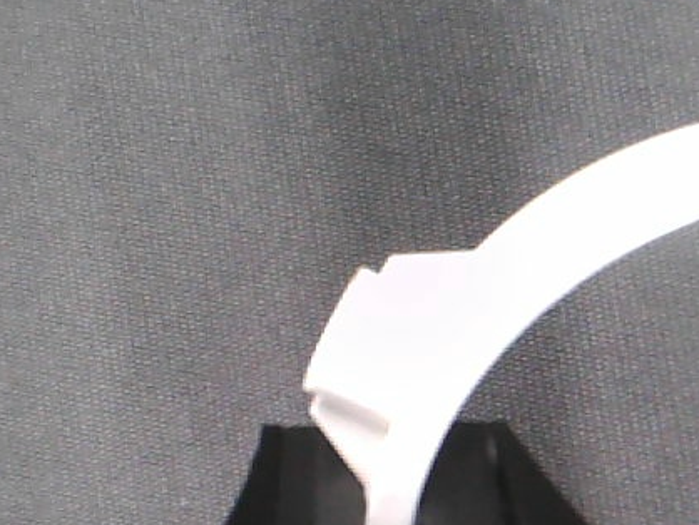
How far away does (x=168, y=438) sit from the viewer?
0.778 feet

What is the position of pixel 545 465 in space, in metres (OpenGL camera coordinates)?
(0.051, -0.053, -0.214)

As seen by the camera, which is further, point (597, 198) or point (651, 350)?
point (651, 350)

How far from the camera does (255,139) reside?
9.27 inches

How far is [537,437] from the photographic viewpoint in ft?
0.743

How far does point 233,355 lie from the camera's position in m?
0.234

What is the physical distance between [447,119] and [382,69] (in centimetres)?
2.3

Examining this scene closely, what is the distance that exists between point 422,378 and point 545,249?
0.022 m

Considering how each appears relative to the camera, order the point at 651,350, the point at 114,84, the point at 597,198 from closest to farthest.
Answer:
the point at 597,198
the point at 651,350
the point at 114,84

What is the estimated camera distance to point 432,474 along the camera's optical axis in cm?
10.1

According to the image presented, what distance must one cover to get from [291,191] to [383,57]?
0.147ft

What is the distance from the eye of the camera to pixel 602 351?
0.225 m

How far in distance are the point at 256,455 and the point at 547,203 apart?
0.049 metres

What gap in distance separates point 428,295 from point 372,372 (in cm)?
1.2

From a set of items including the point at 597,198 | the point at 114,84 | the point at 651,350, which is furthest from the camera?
the point at 114,84

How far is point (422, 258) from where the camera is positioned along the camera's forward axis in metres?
0.112

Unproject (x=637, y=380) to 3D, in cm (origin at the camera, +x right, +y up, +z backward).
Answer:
(7.8, -3.2, -22.3)

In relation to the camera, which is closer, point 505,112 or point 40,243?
point 505,112

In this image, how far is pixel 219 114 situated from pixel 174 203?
2.8 cm

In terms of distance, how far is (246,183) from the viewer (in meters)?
0.235

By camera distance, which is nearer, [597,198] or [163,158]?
[597,198]

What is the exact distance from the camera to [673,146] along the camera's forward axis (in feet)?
0.354

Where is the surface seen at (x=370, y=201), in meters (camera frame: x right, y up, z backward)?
(0.006, 0.017, -0.229)
